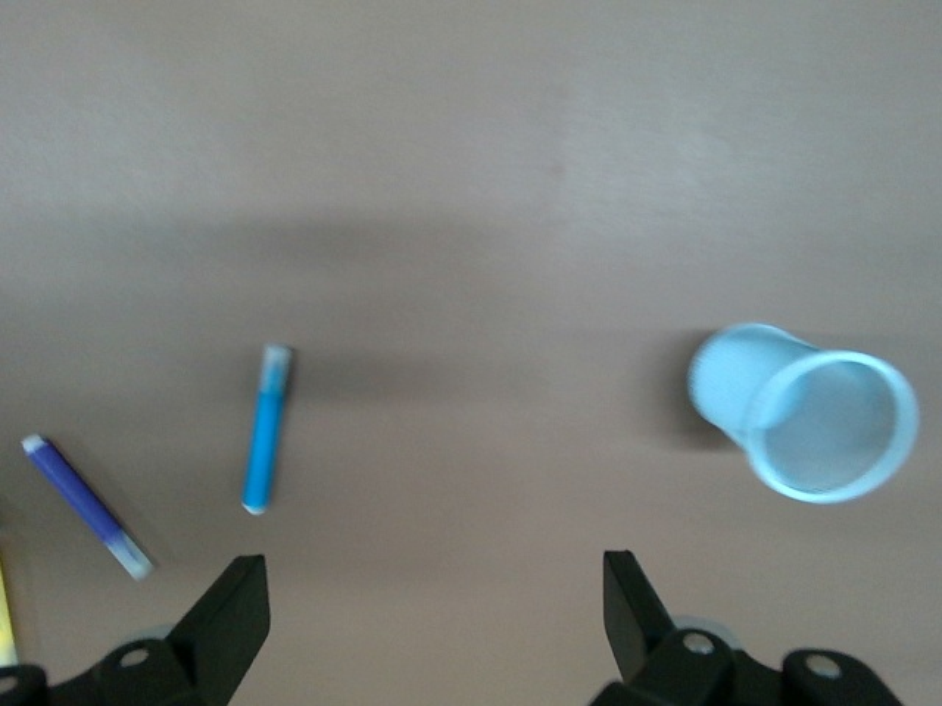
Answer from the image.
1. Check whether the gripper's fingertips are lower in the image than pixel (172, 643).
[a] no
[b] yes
[a]
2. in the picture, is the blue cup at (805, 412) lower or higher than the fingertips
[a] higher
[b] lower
[a]
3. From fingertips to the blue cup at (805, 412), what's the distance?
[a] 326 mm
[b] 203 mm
[a]
